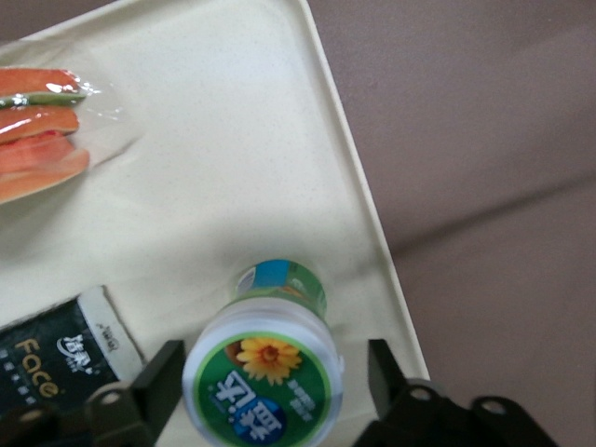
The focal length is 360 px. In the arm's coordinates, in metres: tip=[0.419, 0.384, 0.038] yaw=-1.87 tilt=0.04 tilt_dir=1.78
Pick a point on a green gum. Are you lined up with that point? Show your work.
Green gum: at (265, 378)
Going straight down, the gripper lands at: (279, 347)
Gap right in the image ≈ -0.001 m
Gap up in the image ≈ 0.010 m, ignoring height (the point only appears below the landing spot because of the viewpoint)
Image right, in the arm's axes = (cos(yaw), sin(yaw)) = (cos(-1.87), sin(-1.87)) = (-0.295, -0.956)
Image up, in the arm's axes = (-sin(yaw), cos(yaw)) = (0.956, -0.295)
Move = gap right × image right + gap up × image up = -0.001 × (-0.295, -0.956) + 0.010 × (0.956, -0.295) = (0.010, -0.002) m
New position = tip + move = (0.419, 0.384) + (0.010, -0.002) = (0.429, 0.382) m
Length of the move = √(0.010² + (-0.002)²) = 0.010 m
Lined up (within 0.02 m)? 0.010 < 0.02, so yes
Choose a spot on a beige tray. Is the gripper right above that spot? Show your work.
Beige tray: at (234, 168)
Going straight down, the gripper lands at: (279, 347)
Gap right in the image ≈ -0.026 m
Gap up in the image ≈ 0.077 m
Image right, in the arm's axes = (cos(yaw), sin(yaw)) = (cos(-1.87), sin(-1.87)) = (-0.295, -0.956)
Image up, in the arm's axes = (-sin(yaw), cos(yaw)) = (0.956, -0.295)
Move = gap right × image right + gap up × image up = -0.026 × (-0.295, -0.956) + 0.077 × (0.956, -0.295) = (0.081, 0.002) m
New position = tip + move = (0.419, 0.384) + (0.081, 0.002) = (0.500, 0.386) m
Length of the move = √(0.081² + 0.002²) = 0.081 m
Lined up (within 0.02 m)? 0.081 ≥ 0.02, so no
